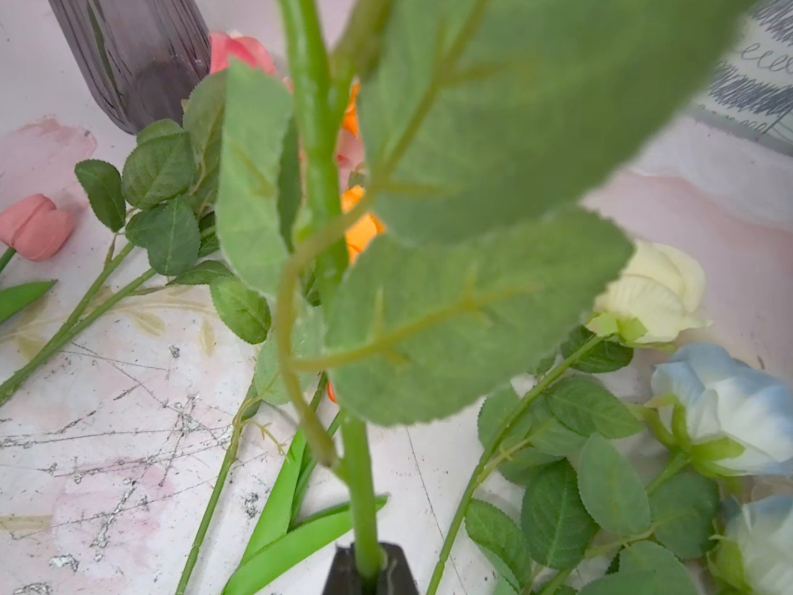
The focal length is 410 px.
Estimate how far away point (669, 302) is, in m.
0.24
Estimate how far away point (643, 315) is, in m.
0.25
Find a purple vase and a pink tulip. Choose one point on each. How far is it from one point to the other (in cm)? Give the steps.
Purple vase: at (135, 29), depth ≈ 26.7 cm
Pink tulip: at (34, 228), depth ≈ 27.8 cm
Gap across the image ≈ 14.1 cm
Depth gap = 27.8 − 26.7 = 1.1 cm
Straight-line distance = √(gap across the image² + depth gap²) = √(14.1² + 1.1²) = 14.1 cm
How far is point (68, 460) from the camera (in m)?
0.26
